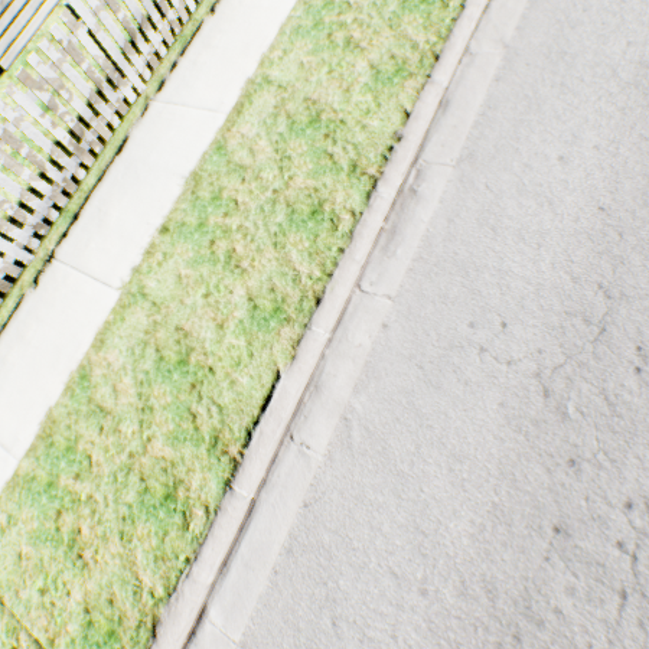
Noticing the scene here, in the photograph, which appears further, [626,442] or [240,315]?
[240,315]

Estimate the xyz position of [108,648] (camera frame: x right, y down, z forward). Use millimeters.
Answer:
(-1573, 2307, 3434)

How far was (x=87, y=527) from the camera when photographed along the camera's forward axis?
374 cm

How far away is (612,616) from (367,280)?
8.43 ft

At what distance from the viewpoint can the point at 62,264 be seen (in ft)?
15.4

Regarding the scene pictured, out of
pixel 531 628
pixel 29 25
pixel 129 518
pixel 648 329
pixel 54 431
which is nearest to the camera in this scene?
pixel 531 628

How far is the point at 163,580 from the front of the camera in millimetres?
3488

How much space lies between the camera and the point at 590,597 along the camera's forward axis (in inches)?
120

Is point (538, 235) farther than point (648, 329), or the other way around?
point (538, 235)

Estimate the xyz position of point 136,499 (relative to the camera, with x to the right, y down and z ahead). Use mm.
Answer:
(-1523, 1381, 3715)

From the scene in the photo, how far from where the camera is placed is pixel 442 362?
362 cm

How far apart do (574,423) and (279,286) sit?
2353 millimetres

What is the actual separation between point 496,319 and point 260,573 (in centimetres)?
253

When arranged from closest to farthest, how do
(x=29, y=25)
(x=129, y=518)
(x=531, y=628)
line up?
(x=531, y=628)
(x=129, y=518)
(x=29, y=25)

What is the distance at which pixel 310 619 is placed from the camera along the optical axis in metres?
3.32

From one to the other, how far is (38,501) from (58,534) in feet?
1.20

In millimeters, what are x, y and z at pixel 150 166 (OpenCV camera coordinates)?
(-1949, -1776, 4824)

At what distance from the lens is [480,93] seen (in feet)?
13.9

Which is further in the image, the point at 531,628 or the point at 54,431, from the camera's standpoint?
the point at 54,431

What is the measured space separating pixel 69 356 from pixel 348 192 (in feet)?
10.1

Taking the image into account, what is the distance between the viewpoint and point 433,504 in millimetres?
3359

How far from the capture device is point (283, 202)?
167 inches

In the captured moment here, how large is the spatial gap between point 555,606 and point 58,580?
3.52 metres
